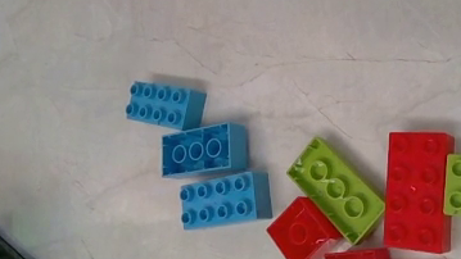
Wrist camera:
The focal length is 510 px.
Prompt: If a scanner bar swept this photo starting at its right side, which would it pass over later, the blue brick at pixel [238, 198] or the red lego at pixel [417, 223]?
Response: The blue brick.

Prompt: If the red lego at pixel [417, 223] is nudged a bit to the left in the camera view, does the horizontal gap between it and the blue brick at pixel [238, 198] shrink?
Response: Yes.

